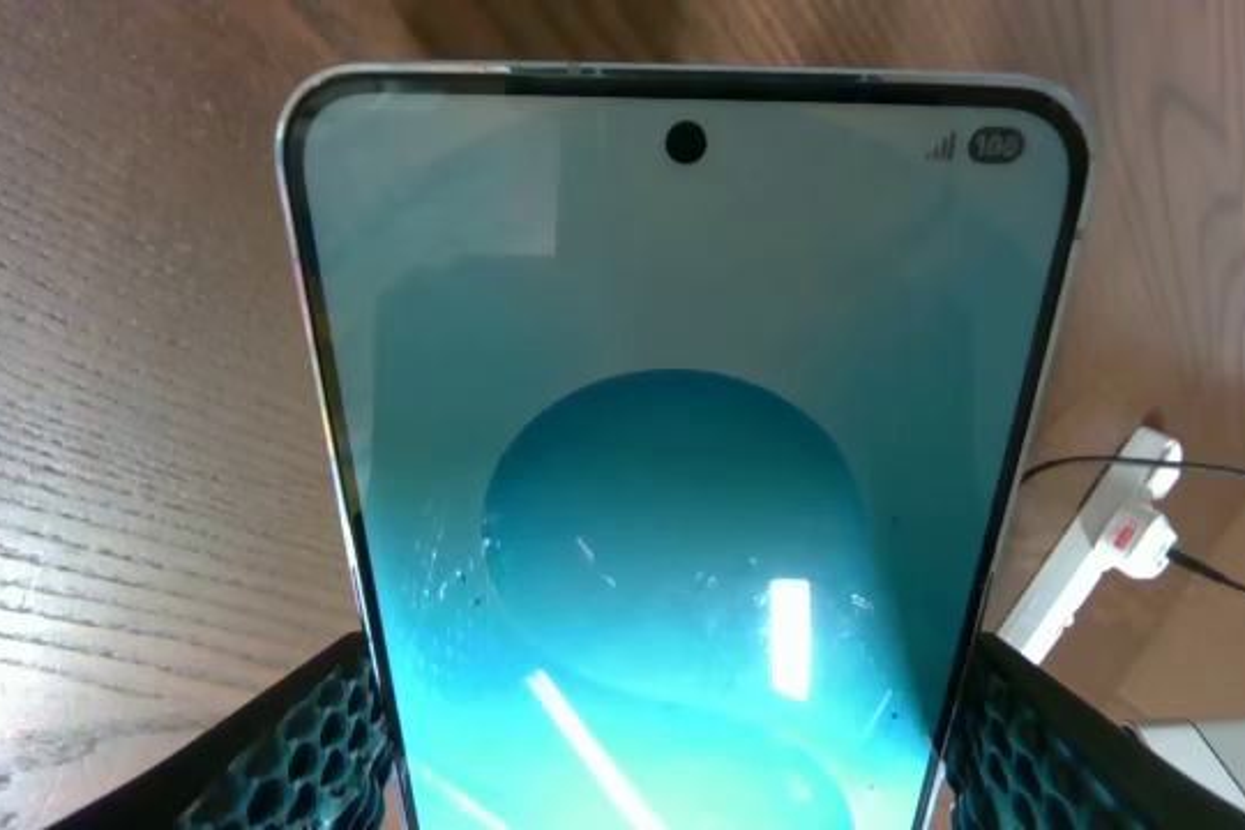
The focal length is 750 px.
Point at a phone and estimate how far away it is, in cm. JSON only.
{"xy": [681, 284], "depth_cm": 7.0}
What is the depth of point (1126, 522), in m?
0.54
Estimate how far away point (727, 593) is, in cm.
8.4
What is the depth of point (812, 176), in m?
0.07
